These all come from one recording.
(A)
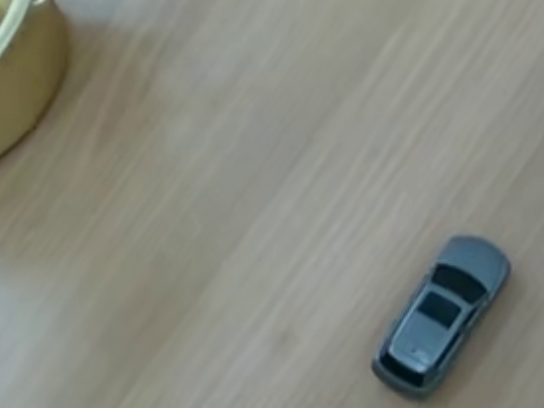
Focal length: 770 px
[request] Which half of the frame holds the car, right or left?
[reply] right
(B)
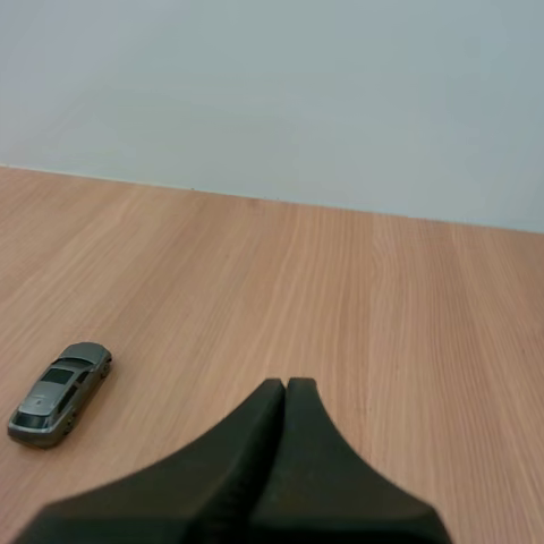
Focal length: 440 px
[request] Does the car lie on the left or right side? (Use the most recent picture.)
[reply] left
